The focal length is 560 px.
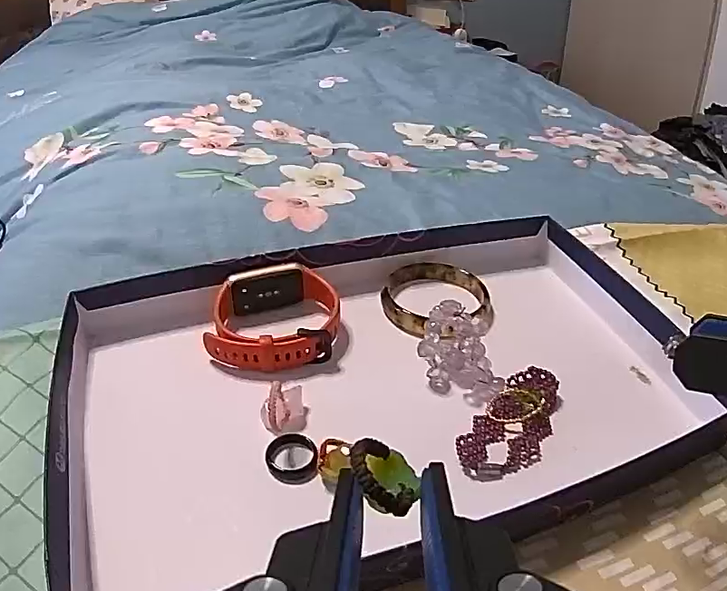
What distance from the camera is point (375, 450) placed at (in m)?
0.13

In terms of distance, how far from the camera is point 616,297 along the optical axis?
304 mm

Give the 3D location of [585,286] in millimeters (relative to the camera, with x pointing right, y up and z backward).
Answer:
(138, 7, -330)

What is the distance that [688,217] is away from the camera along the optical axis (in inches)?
25.63

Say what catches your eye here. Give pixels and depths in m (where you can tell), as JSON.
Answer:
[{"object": "amber bangle", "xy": [435, 297]}, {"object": "orange watch", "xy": [276, 322]}, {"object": "blue floral bed", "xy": [247, 138], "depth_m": 0.714}, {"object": "shallow dark-rimmed tray", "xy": [129, 410], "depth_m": 0.246}, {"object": "pink ring", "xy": [283, 405]}, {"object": "green stone ring", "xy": [389, 474]}]

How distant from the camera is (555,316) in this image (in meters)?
0.32

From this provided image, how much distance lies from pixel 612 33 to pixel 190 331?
2.47 m

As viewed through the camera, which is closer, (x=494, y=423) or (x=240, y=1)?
(x=494, y=423)

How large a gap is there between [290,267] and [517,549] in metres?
0.18

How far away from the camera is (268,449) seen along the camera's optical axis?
0.23 meters

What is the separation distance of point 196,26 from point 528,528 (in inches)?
70.16

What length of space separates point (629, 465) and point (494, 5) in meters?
2.58

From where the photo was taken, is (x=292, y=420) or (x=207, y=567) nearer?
(x=207, y=567)

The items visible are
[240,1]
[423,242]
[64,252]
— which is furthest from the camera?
[240,1]

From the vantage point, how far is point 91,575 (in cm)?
17.4

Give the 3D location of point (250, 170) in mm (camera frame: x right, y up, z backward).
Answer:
(-124, 138, -596)

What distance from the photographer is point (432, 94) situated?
3.509 ft

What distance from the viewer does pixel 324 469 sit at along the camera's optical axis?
0.701ft
